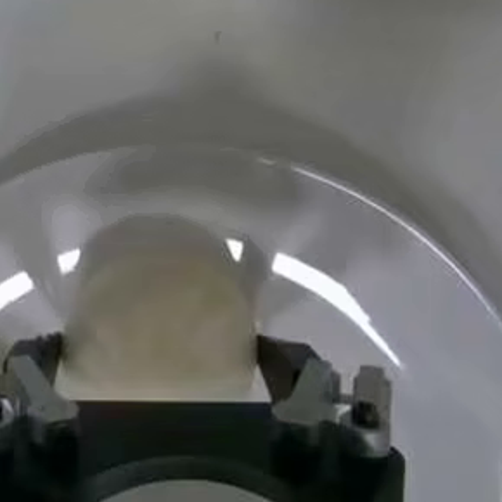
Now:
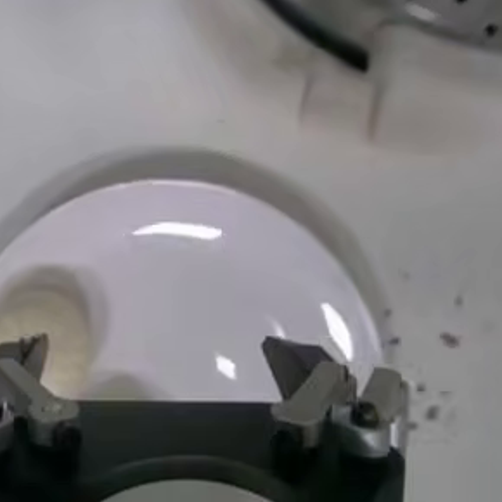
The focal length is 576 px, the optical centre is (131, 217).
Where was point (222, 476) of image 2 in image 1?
on the gripper
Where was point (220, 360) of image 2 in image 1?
hidden
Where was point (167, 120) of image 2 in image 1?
[132, 44]
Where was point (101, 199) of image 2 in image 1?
[25, 197]
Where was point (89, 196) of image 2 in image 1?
[2, 194]
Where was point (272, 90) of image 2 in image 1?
out of view
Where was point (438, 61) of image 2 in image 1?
out of view
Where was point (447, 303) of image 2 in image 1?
out of view
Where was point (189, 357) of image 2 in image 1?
hidden
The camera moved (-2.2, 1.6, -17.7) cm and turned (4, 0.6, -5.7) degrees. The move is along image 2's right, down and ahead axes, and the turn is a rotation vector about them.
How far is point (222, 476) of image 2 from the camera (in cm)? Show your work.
Same point in image 1: it moves with the camera, so can't triangulate
Depth ≈ 13.3 cm
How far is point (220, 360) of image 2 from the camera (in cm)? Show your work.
Same point in image 1: hidden, so can't triangulate
Depth ≈ 41.6 cm
